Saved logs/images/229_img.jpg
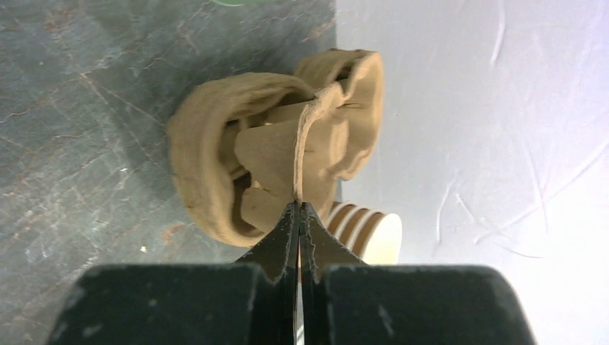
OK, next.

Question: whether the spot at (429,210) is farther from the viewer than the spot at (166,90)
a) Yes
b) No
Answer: a

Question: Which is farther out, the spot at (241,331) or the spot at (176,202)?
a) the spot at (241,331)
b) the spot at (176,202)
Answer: b

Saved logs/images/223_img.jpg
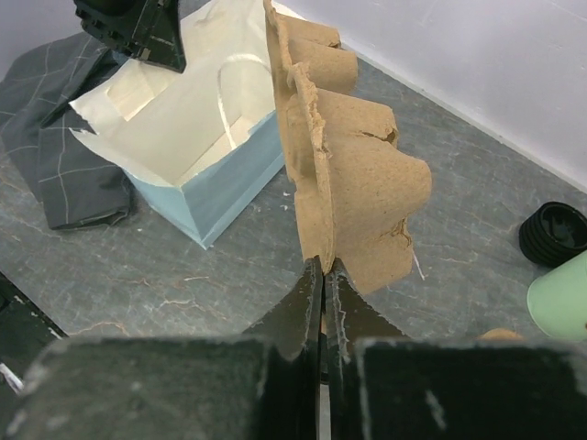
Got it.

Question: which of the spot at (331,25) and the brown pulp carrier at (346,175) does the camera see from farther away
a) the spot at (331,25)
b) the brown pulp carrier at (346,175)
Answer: a

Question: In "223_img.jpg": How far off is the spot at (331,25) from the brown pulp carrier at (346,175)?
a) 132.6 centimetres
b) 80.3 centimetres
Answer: b

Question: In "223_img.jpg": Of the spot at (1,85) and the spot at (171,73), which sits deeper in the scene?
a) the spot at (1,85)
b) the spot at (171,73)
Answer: a

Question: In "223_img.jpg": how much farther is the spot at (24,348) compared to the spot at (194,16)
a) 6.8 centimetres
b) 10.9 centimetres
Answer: b

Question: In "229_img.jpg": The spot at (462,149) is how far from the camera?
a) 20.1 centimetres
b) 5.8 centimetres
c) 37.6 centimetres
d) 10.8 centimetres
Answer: c

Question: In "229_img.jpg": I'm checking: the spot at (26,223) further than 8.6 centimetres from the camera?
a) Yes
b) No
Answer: a

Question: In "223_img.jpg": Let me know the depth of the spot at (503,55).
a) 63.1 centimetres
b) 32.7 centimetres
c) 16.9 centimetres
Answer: a

